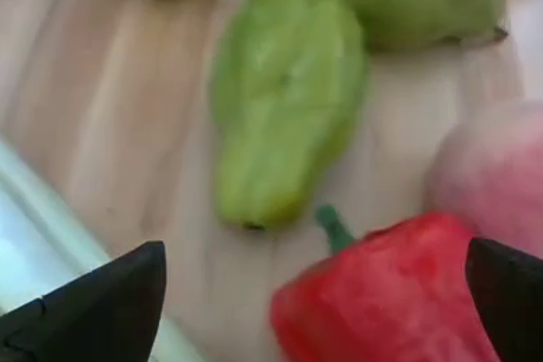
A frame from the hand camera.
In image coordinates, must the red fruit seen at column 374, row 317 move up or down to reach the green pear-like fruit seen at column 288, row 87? up
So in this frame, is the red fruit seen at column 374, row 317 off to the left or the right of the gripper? right
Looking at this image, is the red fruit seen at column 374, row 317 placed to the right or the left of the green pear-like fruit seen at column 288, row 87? right
